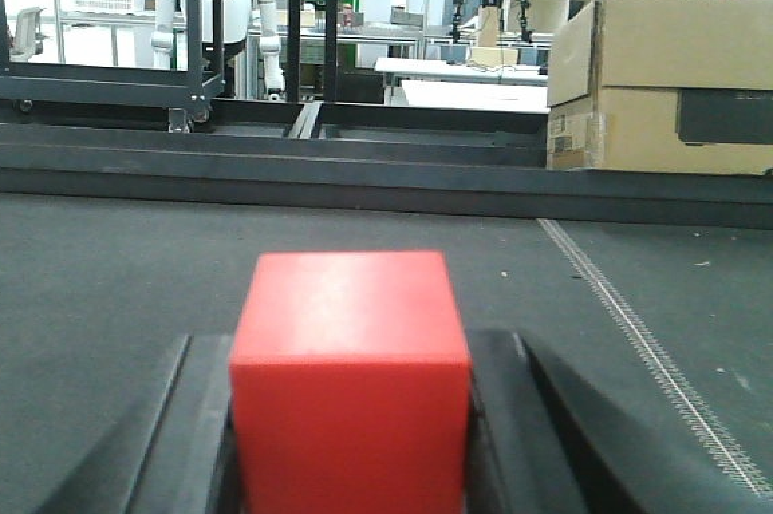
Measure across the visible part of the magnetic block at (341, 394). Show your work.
Actual size: about 3.1 cm
Edges: (232, 394), (472, 394)
Size in the image = 472 - 232 = 240 px
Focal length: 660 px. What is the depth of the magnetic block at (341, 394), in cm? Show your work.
Distance = focal length * actual size / size in the image = 660 * 3.1 / 240 = 8.5 cm
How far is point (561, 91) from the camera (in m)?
1.113
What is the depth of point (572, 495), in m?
0.073
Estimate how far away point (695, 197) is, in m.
0.977
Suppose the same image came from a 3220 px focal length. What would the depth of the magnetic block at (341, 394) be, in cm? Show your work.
Distance = focal length * actual size / size in the image = 3220 * 3.1 / 240 = 41.6 cm
